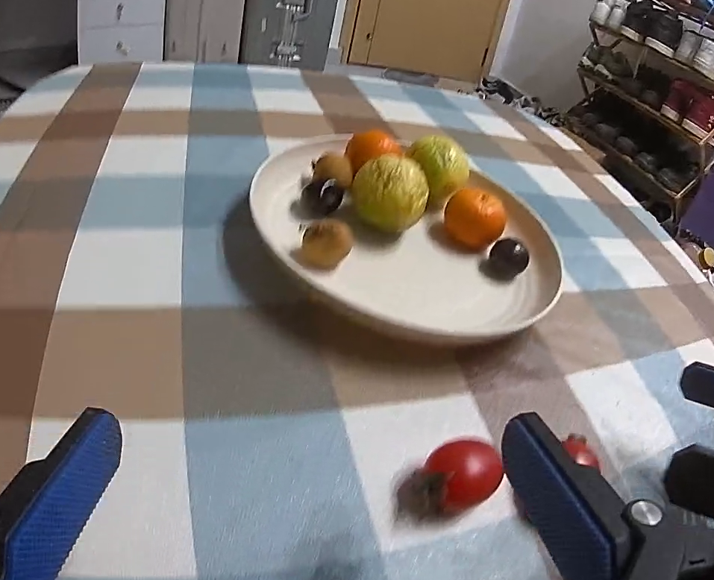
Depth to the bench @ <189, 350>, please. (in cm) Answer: 22.8 cm, roughly.
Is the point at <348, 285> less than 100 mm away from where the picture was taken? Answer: no
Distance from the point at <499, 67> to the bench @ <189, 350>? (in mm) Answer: The distance is about 3487 mm.
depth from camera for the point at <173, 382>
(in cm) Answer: Looks like 21.2 cm.
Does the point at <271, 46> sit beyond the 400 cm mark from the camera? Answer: no
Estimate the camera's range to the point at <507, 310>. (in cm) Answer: About 30.5 cm.
